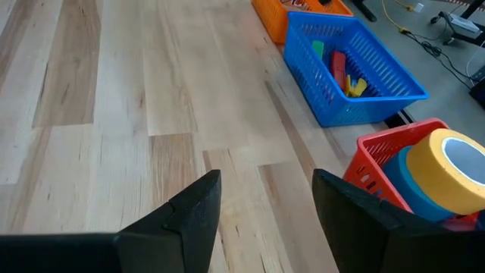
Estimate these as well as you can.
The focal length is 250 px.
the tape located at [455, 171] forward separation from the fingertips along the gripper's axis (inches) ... 2
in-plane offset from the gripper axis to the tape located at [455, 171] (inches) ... right by 5, then down by 1
